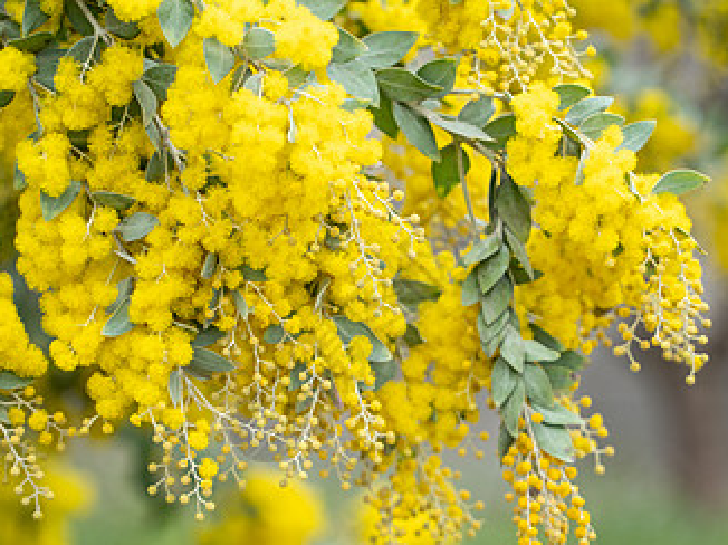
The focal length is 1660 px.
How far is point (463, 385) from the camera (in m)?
0.697
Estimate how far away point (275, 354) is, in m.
0.662
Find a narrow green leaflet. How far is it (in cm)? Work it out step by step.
Pixel: (458, 126)
Opposite edges: (425, 112), (492, 139)
Size in pixels = √((492 − 425)² + (139 − 112)²) = 72 px
True size ≈ 2.9 cm
Distance from the camera = focal length × true size / size in pixels = 1660 × 2.9 / 72 = 66.9 cm
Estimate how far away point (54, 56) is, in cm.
66.5
